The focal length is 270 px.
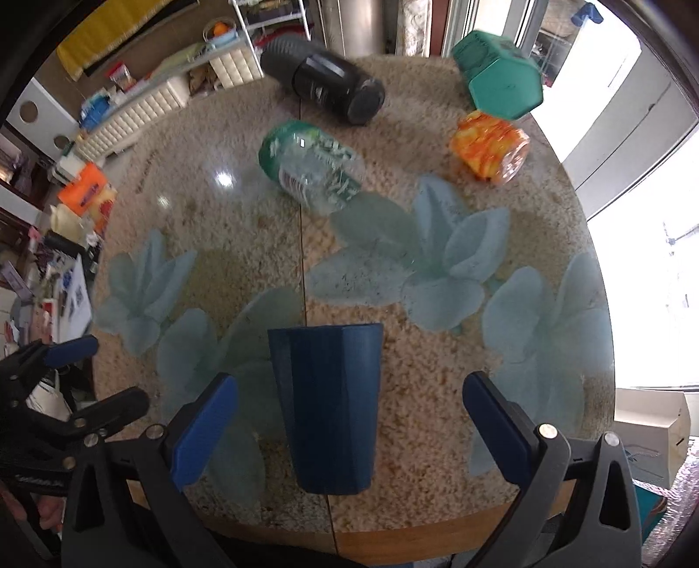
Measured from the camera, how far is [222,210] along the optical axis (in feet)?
0.83

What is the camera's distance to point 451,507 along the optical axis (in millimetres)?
178

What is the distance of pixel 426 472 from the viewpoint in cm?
18.8

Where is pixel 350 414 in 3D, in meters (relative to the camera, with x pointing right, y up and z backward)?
(-0.001, -0.068, -0.144)

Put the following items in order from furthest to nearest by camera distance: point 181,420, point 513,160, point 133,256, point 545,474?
point 133,256 → point 513,160 → point 181,420 → point 545,474

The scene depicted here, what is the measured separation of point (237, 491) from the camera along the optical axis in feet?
0.64

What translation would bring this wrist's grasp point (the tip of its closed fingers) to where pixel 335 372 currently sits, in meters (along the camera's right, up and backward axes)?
(-0.010, -0.005, -0.014)

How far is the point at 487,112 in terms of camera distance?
0.25m

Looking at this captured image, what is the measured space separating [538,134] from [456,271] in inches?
10.23

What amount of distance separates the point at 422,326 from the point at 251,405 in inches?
6.42

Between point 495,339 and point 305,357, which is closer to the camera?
point 305,357

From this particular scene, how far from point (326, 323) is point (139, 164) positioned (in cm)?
41.0

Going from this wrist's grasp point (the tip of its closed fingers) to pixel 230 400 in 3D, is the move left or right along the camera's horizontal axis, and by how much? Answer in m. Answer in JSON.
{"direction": "left", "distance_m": 0.054}

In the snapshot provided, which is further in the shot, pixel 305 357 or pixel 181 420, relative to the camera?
pixel 305 357

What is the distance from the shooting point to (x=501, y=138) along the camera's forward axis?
177 mm

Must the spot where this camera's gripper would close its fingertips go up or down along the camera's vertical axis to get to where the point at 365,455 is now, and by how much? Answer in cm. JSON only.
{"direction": "down", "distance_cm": 6.4}

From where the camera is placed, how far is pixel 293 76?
0.22m

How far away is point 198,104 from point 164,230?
0.25 meters

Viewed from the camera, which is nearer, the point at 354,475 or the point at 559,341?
the point at 354,475

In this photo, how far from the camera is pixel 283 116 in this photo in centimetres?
27.6

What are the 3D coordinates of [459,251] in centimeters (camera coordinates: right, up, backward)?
(9.6, 4.0, -22.4)

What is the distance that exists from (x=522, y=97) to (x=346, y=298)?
326mm

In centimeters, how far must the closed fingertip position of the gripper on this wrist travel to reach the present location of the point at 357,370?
1.9

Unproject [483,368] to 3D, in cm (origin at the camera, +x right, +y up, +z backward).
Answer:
(11.2, -6.1, -20.3)

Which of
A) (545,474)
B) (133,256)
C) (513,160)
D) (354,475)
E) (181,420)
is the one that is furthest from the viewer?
(133,256)

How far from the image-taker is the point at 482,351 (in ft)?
0.68

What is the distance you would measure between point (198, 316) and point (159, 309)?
0.06m
